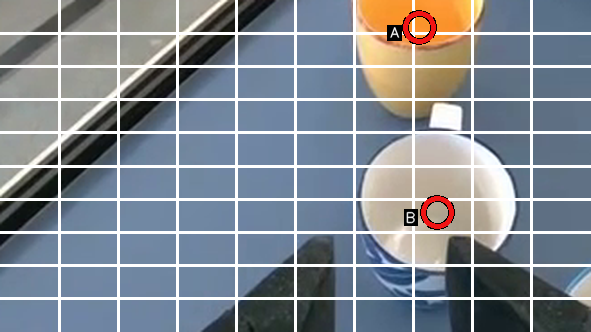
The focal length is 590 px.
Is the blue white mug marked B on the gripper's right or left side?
right
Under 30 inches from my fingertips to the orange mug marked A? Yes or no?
yes
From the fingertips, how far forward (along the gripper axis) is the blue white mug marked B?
10.0 inches
